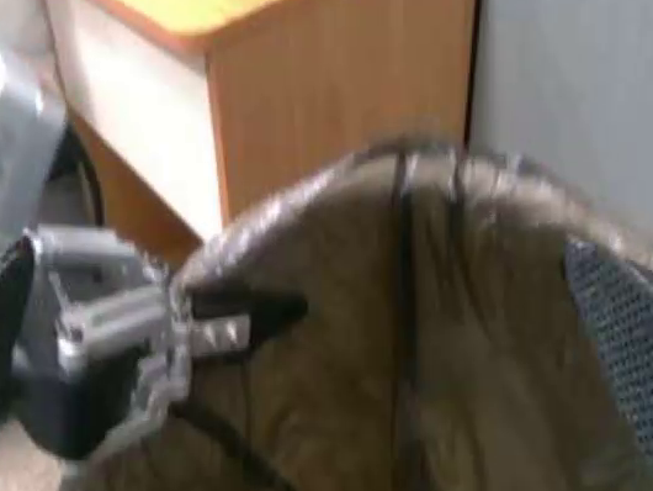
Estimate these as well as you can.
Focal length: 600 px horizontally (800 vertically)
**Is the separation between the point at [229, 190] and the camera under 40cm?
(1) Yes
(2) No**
2

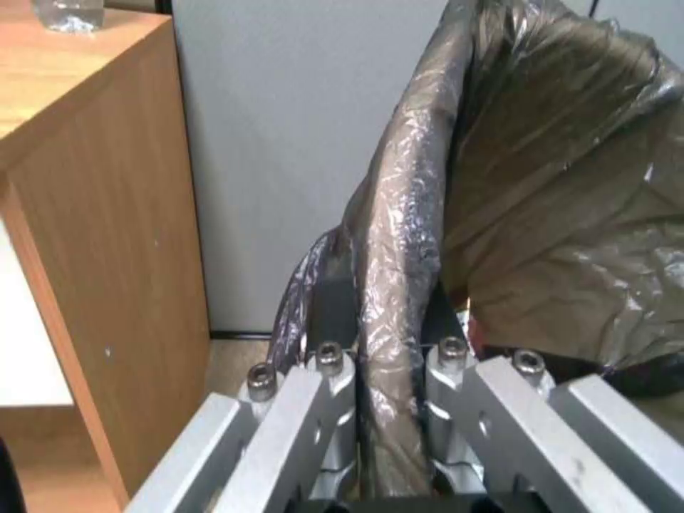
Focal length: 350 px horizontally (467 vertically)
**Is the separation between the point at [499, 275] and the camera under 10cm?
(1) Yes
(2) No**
2

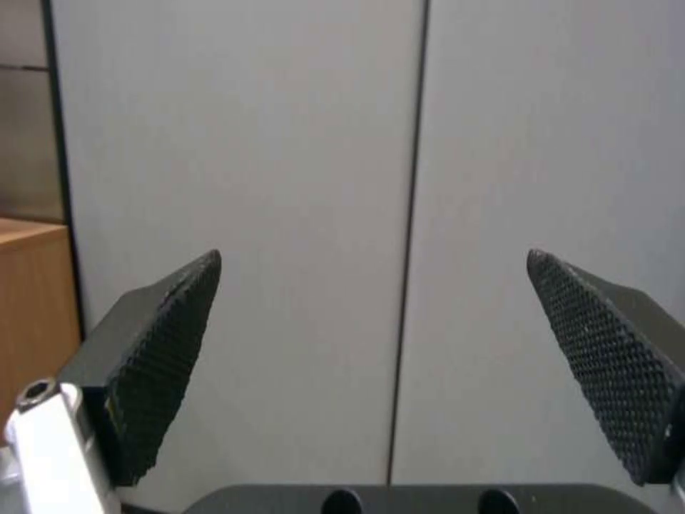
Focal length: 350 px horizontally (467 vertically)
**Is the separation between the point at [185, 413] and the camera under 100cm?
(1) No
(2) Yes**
2

